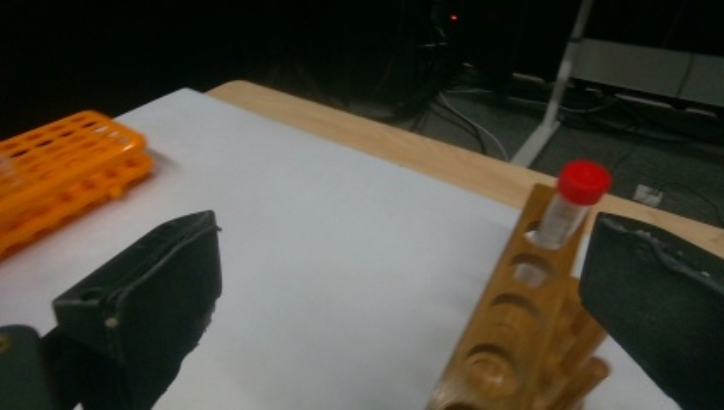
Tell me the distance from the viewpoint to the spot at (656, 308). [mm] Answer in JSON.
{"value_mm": 67}

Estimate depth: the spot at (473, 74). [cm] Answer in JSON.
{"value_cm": 202.8}

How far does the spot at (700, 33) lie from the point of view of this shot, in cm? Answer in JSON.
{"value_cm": 134.4}

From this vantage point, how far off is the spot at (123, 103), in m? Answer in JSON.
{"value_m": 1.034}

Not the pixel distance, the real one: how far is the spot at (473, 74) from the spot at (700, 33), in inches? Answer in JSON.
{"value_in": 36.5}

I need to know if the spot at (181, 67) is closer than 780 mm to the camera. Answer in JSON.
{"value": false}

